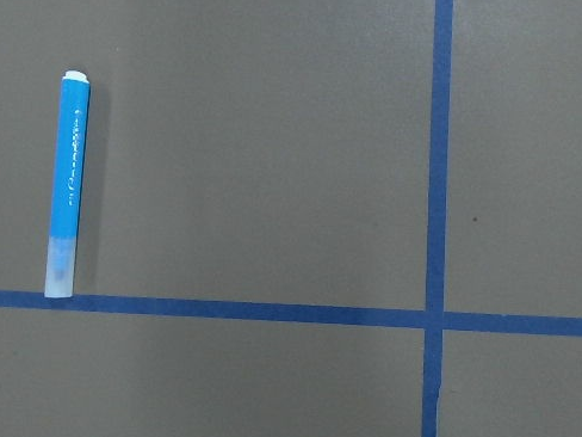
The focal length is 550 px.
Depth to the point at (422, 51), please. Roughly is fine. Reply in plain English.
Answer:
Maybe 312 mm.
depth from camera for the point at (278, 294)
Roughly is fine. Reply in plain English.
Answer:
About 320 mm from the camera.
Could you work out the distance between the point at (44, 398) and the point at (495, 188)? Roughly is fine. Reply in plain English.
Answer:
Approximately 292 mm.
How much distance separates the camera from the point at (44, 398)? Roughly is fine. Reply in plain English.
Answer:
Somewhere near 335 mm.
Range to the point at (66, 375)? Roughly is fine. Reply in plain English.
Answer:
Maybe 334 mm.
